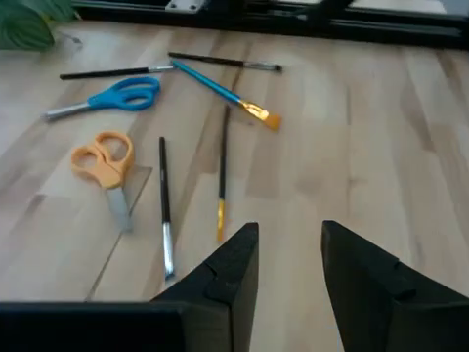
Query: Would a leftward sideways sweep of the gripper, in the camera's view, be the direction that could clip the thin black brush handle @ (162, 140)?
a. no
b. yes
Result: b
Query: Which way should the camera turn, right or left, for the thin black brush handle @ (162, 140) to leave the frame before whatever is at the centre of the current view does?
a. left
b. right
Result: b
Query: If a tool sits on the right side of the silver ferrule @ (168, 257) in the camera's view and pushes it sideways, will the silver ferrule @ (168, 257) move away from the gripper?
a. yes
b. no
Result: a
